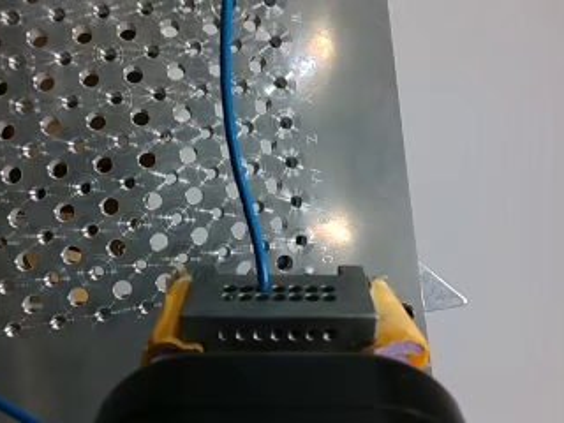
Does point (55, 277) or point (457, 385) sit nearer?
point (55, 277)

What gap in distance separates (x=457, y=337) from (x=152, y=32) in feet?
0.763

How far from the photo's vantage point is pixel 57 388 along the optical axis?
0.802 feet

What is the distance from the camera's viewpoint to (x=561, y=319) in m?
0.320

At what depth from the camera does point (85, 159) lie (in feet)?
0.813

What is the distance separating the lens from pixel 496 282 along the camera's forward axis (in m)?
0.311

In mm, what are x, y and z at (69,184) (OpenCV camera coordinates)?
(-99, -13, 246)

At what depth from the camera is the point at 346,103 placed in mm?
275

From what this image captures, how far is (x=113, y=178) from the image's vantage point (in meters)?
0.250

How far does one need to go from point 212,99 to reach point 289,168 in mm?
51

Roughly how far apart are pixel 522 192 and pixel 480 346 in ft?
0.303

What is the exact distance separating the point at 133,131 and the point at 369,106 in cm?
12.0

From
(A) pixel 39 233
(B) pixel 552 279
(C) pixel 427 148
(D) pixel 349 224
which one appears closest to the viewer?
(A) pixel 39 233

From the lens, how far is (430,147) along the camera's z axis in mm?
299

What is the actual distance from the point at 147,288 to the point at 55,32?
0.412ft

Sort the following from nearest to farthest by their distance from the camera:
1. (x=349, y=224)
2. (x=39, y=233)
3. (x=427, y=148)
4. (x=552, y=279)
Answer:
1. (x=39, y=233)
2. (x=349, y=224)
3. (x=427, y=148)
4. (x=552, y=279)

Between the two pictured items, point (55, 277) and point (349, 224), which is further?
point (349, 224)

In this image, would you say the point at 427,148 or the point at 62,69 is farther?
the point at 427,148

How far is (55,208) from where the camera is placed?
0.803ft

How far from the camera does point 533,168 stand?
314 mm

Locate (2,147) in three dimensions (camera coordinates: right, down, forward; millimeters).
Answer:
(-127, -29, 240)

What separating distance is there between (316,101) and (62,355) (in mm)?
174

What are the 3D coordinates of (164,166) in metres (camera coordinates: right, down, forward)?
(-0.057, -0.022, 0.255)
